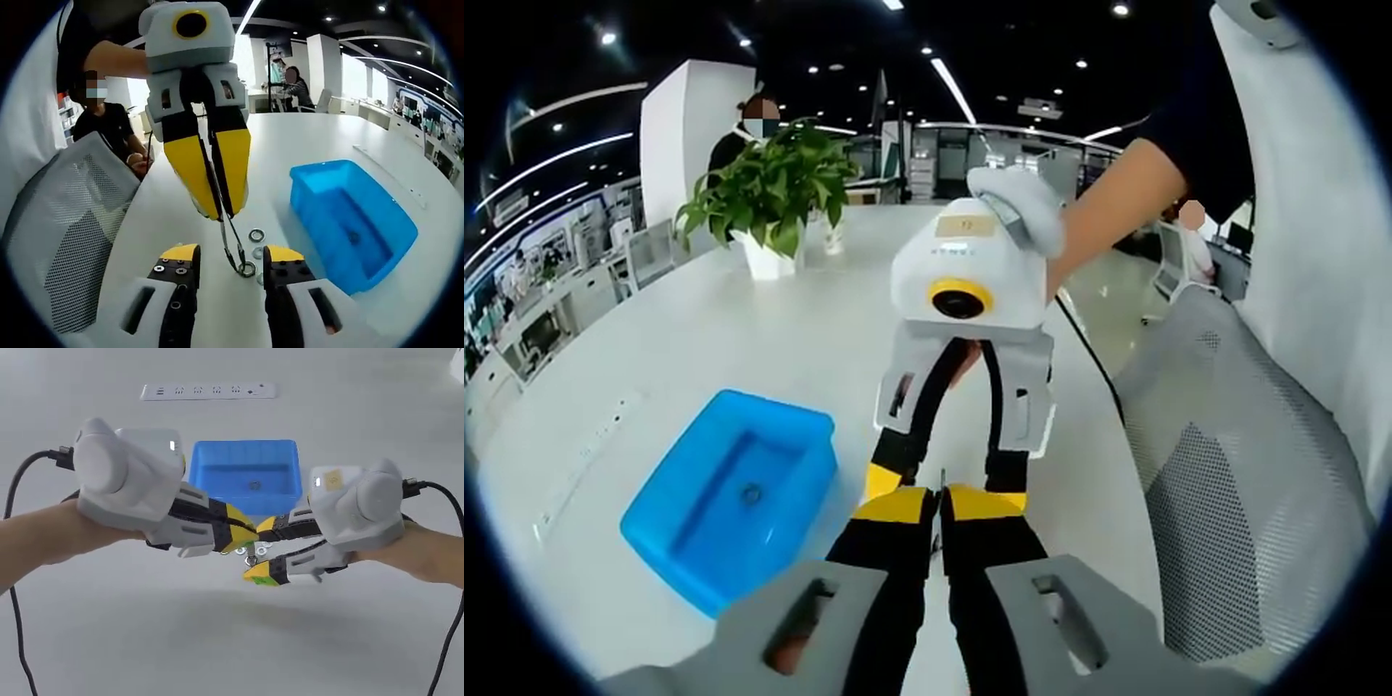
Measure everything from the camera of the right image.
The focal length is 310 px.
Query: Nearer to camera: point column 899, row 465, or point column 949, row 224? Reply in plain English.
Result: Point column 949, row 224 is closer.
Query: Nearer to camera: point column 977, row 187, or point column 940, row 143? Reply in plain English.
Result: Point column 977, row 187 is closer.
Query: Nearer to camera: point column 949, row 342, or the label at column 964, row 224? Reply in plain English.
Result: The label at column 964, row 224 is closer.
Query: Nearer to camera: point column 991, row 160, or point column 984, row 189? Reply in plain English.
Result: Point column 984, row 189 is closer.
Query: Work out how far point column 984, row 189 is from point column 940, row 143. In cm, please. Reply in plain English.
Result: 625.2 centimeters
Query: Q: distance between point column 949, row 224 and the label at column 964, row 224 in cm? Reply in plain English.
Result: That's roughly 0.7 centimeters.
